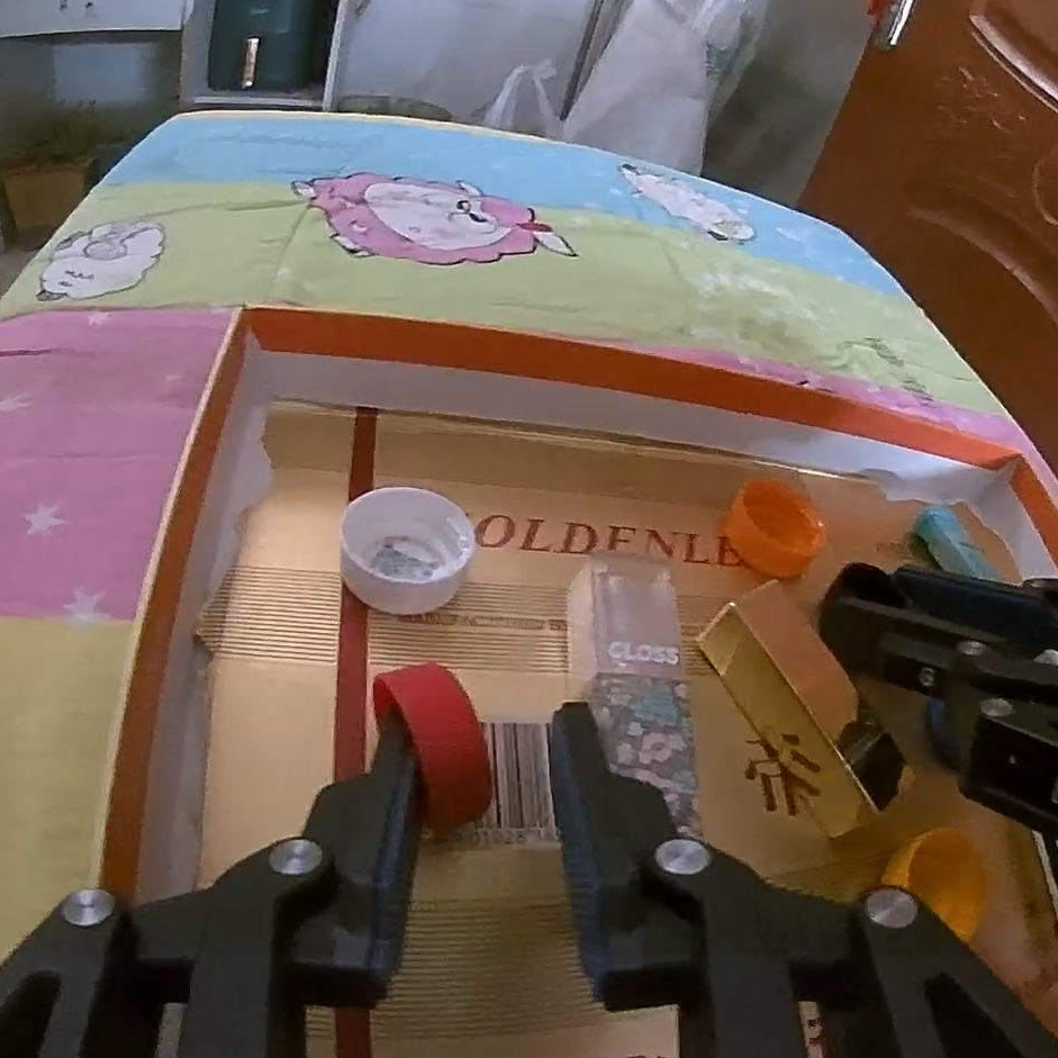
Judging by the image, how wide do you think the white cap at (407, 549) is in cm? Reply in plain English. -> 3.0 centimetres, roughly.
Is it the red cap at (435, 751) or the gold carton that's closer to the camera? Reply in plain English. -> The red cap is the nearer one.
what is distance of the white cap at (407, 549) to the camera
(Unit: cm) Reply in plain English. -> 15.3 centimetres, roughly.
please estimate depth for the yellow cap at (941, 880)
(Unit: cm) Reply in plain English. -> 12.8 centimetres.
